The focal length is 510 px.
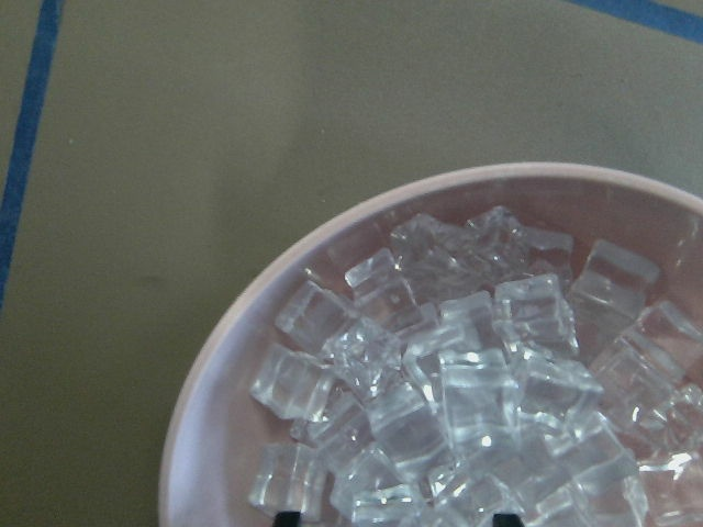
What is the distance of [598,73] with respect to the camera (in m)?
0.215

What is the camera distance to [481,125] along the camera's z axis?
0.720 feet

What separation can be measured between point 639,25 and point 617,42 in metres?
0.011

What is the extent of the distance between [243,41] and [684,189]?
0.202 meters

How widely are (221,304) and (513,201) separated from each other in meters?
0.137

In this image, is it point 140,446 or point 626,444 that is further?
point 140,446

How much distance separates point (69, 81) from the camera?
22.0 cm

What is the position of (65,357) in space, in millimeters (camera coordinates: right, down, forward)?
(-135, 45, 238)

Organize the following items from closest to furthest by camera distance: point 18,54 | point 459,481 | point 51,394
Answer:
point 459,481 → point 18,54 → point 51,394

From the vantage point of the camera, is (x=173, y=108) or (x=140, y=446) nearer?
(x=173, y=108)

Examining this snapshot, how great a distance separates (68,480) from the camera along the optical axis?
24.6 centimetres

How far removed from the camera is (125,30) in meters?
0.217

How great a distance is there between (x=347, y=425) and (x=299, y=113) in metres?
0.131

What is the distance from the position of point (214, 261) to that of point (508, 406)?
13.8 cm

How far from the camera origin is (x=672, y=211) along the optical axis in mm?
135

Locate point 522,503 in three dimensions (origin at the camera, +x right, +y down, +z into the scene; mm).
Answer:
(60, 85, 178)

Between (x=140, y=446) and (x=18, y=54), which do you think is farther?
(x=140, y=446)

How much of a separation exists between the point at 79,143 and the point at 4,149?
0.112 ft

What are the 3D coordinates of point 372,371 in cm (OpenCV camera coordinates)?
(0.7, 3.9, 17.9)

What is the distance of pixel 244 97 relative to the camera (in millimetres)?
220

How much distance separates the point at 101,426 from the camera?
0.795 ft

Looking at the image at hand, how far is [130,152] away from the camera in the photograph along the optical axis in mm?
224

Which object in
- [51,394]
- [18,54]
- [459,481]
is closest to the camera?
[459,481]
